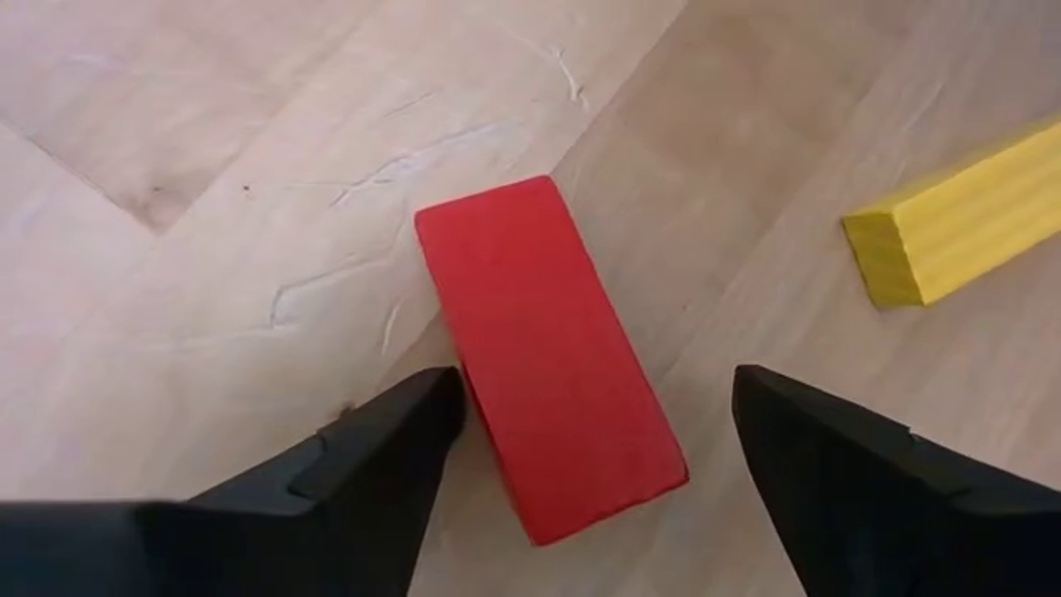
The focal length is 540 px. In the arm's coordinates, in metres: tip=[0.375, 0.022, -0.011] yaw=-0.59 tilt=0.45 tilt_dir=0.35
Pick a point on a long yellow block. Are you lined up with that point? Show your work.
Long yellow block: pixel (952, 226)
Going straight down, the gripper lands at: (584, 398)
Offset right in the picture ≈ 0.070 m
Offset up in the picture ≈ 0.034 m
Picture right, in the arm's axes = (cos(yaw), sin(yaw)) = (cos(-0.59), sin(-0.59)) = (0.831, -0.556)
Picture up, in the arm's axes = (-sin(yaw), cos(yaw)) = (0.556, 0.831)
Move = offset right × picture right + offset up × picture up = 0.070 × (0.831, -0.556) + 0.034 × (0.556, 0.831) = (0.077, -0.011) m
New position = tip + move = (0.375, 0.022) + (0.077, -0.011) = (0.452, 0.011) m
Distance to move = √(0.077² + (-0.011)²) = 0.078 m
Lined up (within 0.02 m)? 0.078 ≥ 0.02, so no
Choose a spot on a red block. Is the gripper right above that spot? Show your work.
Red block: pixel (584, 440)
Going straight down, the gripper lands at: (584, 398)
Offset right in the picture ≈ -0.011 m
Offset up in the picture ≈ -0.001 m
Picture right, in the arm's axes = (cos(yaw), sin(yaw)) = (cos(-0.59), sin(-0.59)) = (0.831, -0.556)
Picture up, in the arm's axes = (-sin(yaw), cos(yaw)) = (0.556, 0.831)
Move = offset right × picture right + offset up × picture up = -0.011 × (0.831, -0.556) + (-0.001) × (0.556, 0.831) = (-0.010, 0.005) m
New position = tip + move = (0.375, 0.022) + (-0.010, 0.005) = (0.365, 0.027) m
Distance to move = √((-0.010)² + 0.005²) = 0.011 m
Lined up (within 0.02 m)? 0.011 < 0.02, so yes
